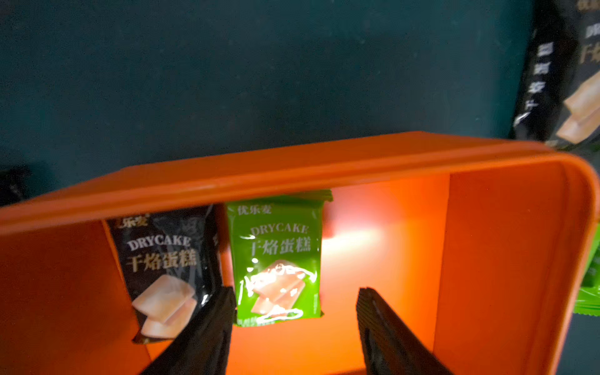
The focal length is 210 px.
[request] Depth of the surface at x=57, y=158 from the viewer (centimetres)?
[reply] 9.5 centimetres
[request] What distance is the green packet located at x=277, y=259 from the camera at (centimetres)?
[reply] 10.1 centimetres
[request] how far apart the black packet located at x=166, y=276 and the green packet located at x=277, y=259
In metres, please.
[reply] 0.051 metres
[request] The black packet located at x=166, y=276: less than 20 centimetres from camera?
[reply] Yes
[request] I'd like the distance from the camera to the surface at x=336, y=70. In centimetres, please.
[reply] 9.5 centimetres
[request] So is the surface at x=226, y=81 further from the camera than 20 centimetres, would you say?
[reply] No
